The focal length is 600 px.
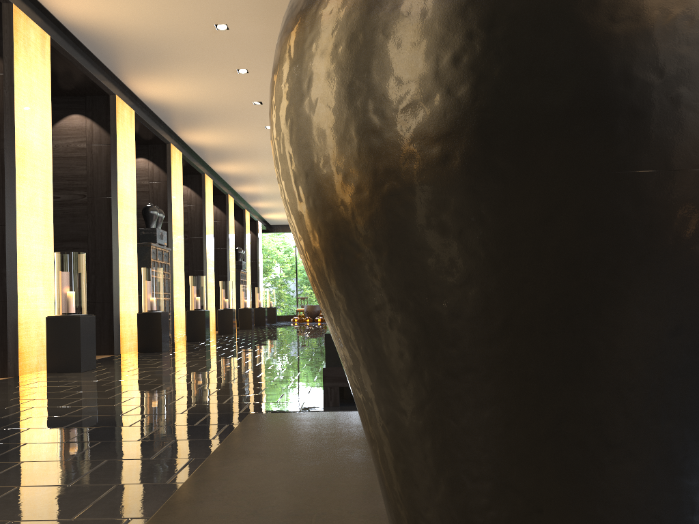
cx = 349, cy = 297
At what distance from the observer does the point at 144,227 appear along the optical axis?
1252cm

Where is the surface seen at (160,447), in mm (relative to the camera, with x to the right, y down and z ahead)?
(-969, 772, 3104)

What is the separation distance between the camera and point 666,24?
7.6 inches

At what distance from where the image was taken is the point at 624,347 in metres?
0.22

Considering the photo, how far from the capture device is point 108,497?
7.55ft

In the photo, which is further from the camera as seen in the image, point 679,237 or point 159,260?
point 159,260

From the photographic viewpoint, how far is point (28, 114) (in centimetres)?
704

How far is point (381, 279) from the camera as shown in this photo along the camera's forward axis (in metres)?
0.26

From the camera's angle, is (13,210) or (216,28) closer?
(13,210)

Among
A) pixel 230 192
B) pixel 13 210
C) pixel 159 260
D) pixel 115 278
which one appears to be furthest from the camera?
pixel 230 192

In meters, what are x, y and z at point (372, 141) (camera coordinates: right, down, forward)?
(0.01, -0.06, 0.24)

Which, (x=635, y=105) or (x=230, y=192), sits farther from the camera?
(x=230, y=192)

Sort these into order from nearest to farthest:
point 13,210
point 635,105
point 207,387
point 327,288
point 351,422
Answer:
1. point 635,105
2. point 327,288
3. point 351,422
4. point 207,387
5. point 13,210

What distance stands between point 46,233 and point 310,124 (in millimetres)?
8070

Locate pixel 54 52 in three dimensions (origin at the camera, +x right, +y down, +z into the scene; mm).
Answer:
(-3885, -3232, 7971)

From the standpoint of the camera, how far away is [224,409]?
4.22m

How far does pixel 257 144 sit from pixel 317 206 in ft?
46.1

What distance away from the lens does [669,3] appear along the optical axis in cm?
19

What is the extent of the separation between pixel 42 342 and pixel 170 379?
2.20 meters

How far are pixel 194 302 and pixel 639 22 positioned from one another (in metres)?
13.1

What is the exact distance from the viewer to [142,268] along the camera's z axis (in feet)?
32.8

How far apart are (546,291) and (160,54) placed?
31.6 feet

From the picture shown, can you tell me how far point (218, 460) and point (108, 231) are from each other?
9580 millimetres
